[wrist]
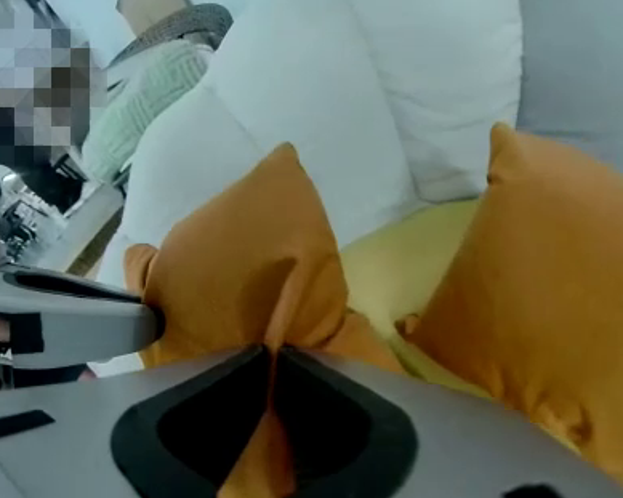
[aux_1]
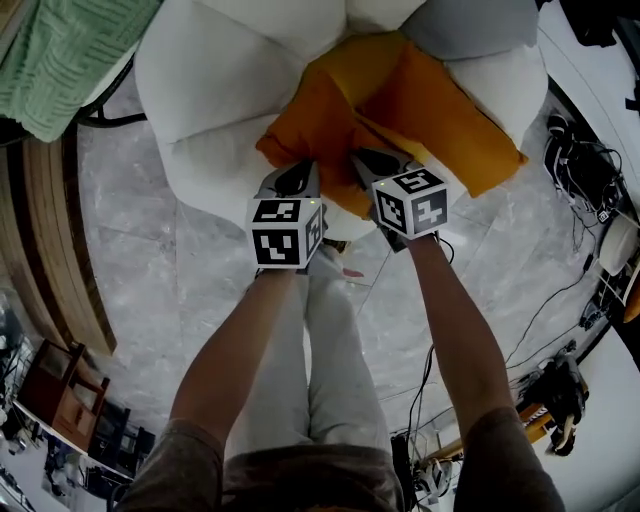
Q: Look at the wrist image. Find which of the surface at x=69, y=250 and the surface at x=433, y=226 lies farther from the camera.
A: The surface at x=69, y=250, I'd say.
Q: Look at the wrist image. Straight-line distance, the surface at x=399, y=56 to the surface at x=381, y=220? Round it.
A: Just about 21 centimetres.
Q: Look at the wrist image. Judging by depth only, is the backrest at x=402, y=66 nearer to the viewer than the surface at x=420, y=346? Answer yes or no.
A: no
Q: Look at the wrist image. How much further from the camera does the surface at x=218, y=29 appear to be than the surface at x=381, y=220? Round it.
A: About 10 centimetres further away.
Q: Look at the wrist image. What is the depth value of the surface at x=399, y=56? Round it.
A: I'd estimate 24 centimetres.
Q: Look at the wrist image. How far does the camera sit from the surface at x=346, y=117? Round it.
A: I'd estimate 28 centimetres.
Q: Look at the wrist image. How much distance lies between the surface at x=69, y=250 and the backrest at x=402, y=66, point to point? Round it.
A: Roughly 160 centimetres.
